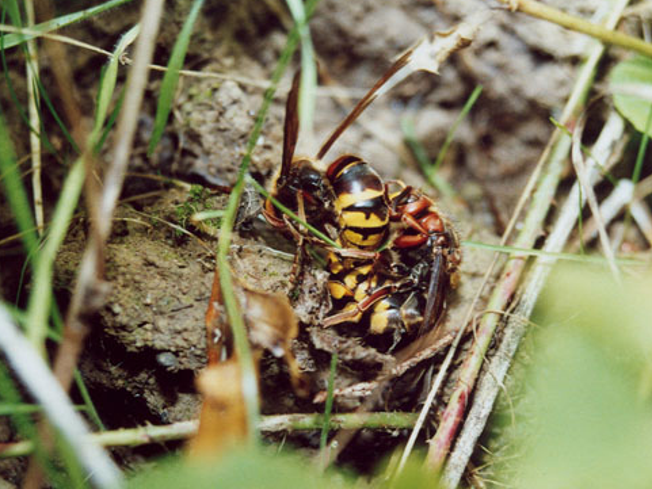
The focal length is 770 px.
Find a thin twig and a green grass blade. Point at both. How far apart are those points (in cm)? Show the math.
Thin twig: pixel (191, 428), depth ≈ 10.2 cm
Green grass blade: pixel (49, 256), depth ≈ 9.2 cm
Gap across the image ≈ 2.7 cm
Depth gap = 10.2 - 9.2 = 1.0 cm
Straight-line distance = sqrt(gap across the image^2 + depth gap^2) = sqrt(2.7^2 + 1.0^2) = 2.9 cm
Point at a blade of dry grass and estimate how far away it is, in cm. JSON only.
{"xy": [49, 394], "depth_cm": 8.3}
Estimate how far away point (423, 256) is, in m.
0.129
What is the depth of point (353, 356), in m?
0.116
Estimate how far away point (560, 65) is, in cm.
14.7
